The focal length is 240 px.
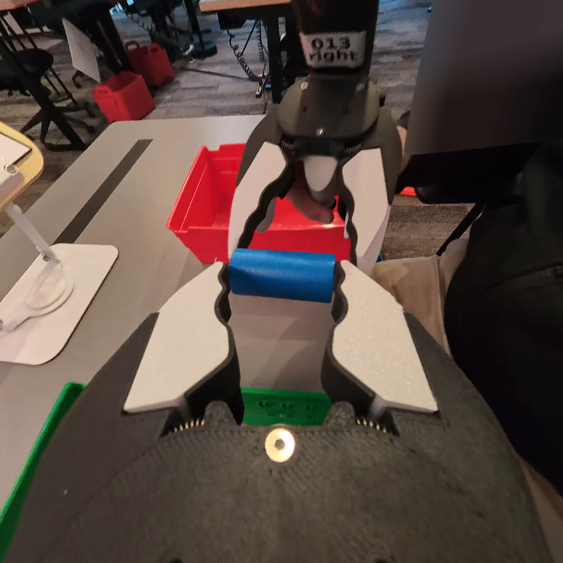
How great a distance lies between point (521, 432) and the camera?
0.23 meters

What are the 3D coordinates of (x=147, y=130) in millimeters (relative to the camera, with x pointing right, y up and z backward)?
(-406, 459, -717)

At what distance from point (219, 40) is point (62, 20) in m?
2.02

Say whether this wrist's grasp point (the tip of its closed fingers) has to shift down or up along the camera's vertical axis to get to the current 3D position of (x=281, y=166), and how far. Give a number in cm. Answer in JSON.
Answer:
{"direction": "up", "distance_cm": 7.3}

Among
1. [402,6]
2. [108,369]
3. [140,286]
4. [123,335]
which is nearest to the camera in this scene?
[108,369]

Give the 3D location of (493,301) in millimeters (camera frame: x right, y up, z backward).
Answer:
(216, -21, -241)

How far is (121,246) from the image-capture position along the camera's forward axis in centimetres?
46.6

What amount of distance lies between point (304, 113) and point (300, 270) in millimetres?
122

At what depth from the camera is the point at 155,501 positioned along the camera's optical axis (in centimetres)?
4.2

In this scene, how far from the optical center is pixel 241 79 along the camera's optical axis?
8.758ft

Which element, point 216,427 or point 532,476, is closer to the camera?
point 216,427

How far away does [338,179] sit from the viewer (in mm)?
163

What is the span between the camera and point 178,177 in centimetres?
57.3

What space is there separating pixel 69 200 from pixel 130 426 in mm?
727

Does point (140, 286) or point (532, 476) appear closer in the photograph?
point (532, 476)

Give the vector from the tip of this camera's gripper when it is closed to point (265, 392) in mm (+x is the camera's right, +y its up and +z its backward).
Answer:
(-14, -109, -67)

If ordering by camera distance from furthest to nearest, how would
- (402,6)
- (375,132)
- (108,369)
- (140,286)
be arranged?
(402,6), (140,286), (375,132), (108,369)

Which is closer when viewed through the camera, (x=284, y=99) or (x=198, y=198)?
(x=284, y=99)

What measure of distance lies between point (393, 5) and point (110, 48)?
13.711 feet

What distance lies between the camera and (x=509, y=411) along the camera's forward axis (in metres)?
0.23

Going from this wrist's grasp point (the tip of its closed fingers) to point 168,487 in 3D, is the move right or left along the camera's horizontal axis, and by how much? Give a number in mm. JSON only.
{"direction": "left", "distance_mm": 21}

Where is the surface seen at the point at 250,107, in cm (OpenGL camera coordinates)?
(-29.8, 167.5, -227.3)

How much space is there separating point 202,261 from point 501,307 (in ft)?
1.33

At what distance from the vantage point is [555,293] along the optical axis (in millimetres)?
197

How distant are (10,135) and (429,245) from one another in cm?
147.0

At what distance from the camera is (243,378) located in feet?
1.03

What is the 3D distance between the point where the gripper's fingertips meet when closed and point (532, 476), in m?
0.33
